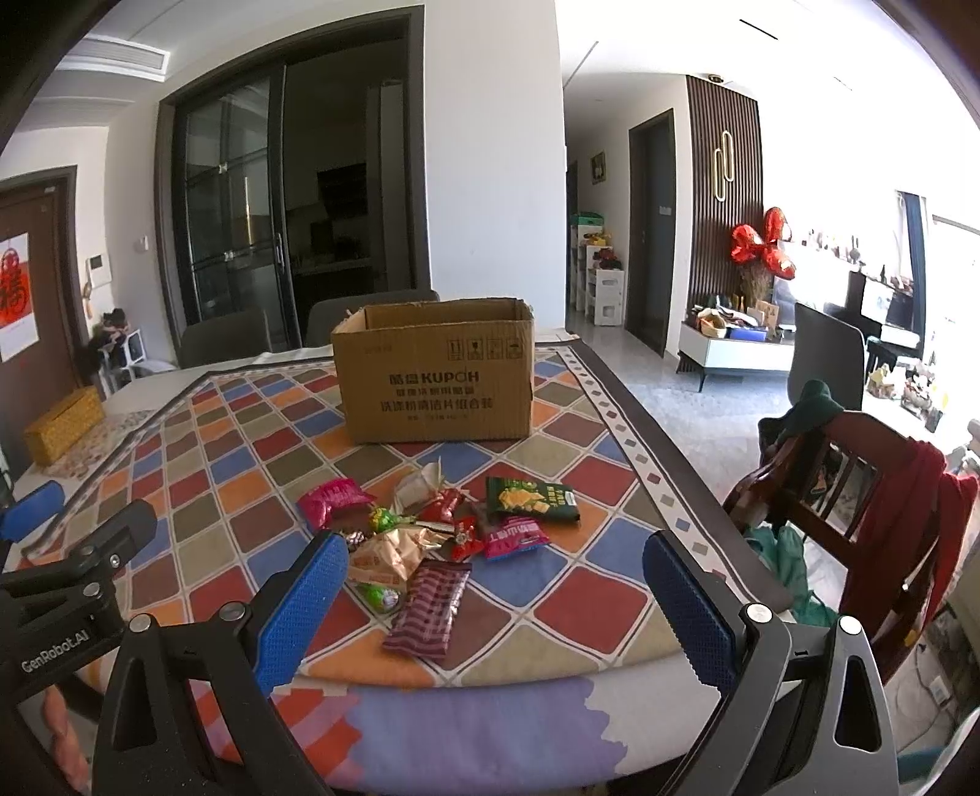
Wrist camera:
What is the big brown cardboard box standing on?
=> The table with the patterned tablecloth
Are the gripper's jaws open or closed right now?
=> The gripper's jaws are open.
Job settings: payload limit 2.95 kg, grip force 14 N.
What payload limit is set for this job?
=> The payload limit is 2.95 kg.
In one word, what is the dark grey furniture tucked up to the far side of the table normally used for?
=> Sitting
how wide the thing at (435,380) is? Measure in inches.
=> 8.9
